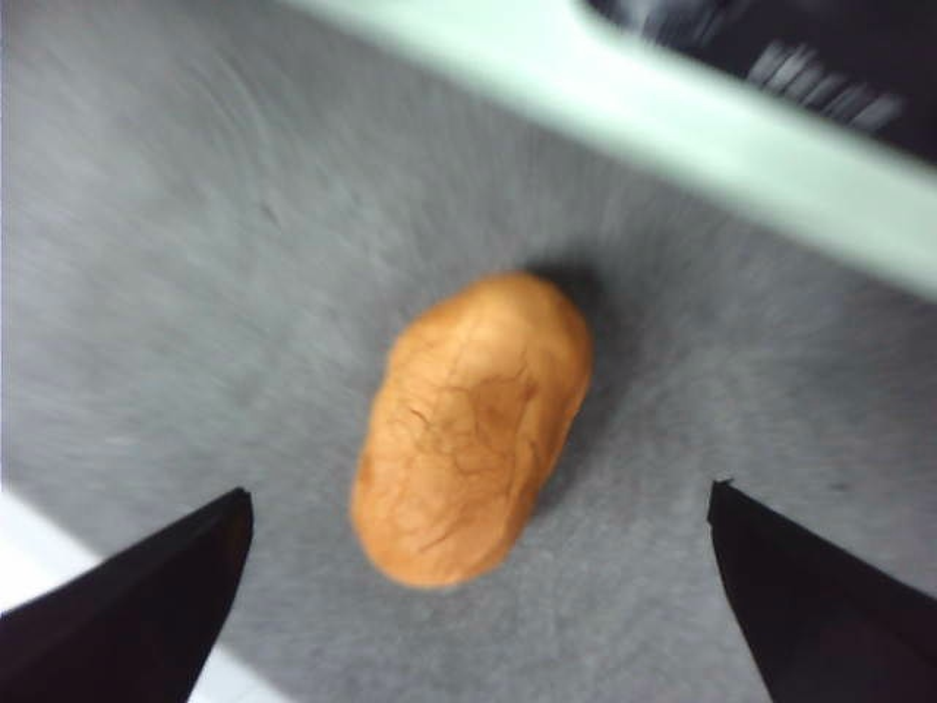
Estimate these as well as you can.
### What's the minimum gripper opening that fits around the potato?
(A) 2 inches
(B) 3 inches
(A)

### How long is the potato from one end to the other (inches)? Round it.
3 inches.

